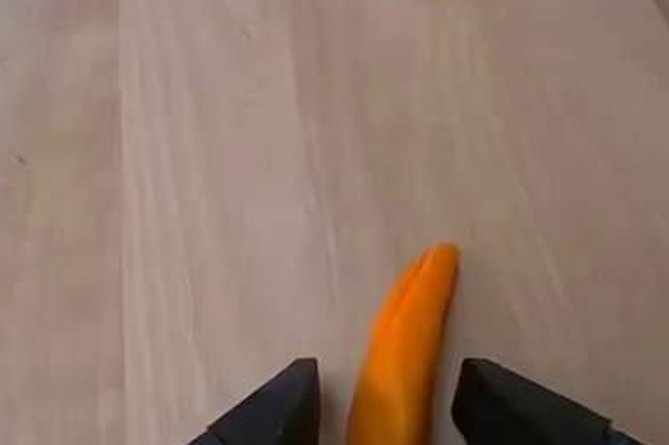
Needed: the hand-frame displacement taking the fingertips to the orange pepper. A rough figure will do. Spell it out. Right: zero millimetres / up: nine millimetres / back: eleven millimetres
